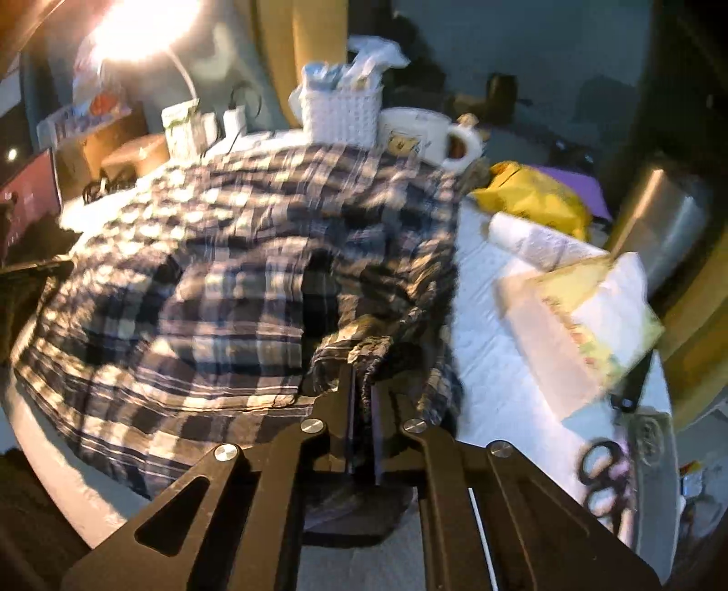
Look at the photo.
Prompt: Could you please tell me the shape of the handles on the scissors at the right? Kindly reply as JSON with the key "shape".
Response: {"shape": "loops"}

Prompt: the depth at the yellow bag seen at x=537, y=196, in cm? Roughly is fine. Answer in a sentence.
Response: The yellow bag seen at x=537, y=196 is at a depth of 23 cm.

Prompt: At what distance from the camera does the booklet seen at x=583, y=330 appear, in cm? Roughly is fine. Answer in a sentence.
Response: Along the camera's viewing axis, the booklet seen at x=583, y=330 is 13 cm out.

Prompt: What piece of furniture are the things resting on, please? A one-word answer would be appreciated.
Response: Table

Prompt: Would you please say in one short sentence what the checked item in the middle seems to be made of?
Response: It seems to be made of woven fabric.

